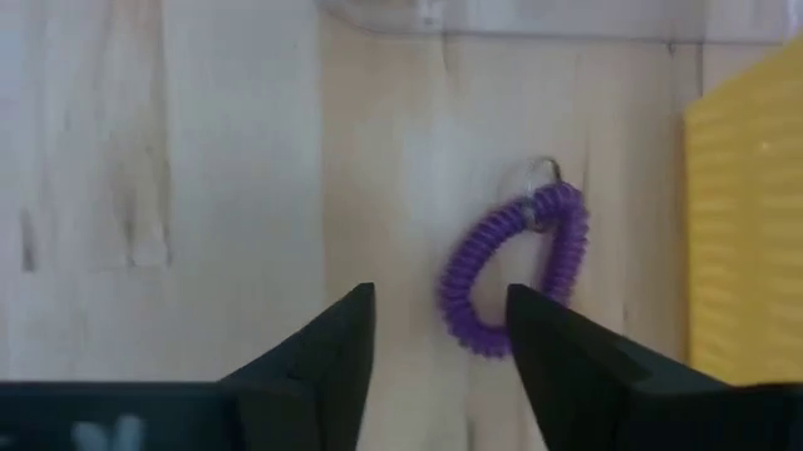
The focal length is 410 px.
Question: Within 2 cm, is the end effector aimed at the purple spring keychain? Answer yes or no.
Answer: No.

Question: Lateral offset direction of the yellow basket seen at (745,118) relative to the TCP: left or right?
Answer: Right.

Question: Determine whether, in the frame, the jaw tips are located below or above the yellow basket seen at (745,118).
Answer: Below.

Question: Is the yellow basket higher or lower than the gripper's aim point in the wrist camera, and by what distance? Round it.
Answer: 4 cm up.

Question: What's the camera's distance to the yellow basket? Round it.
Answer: About 11 cm.

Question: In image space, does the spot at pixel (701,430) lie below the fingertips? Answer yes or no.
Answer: Yes.

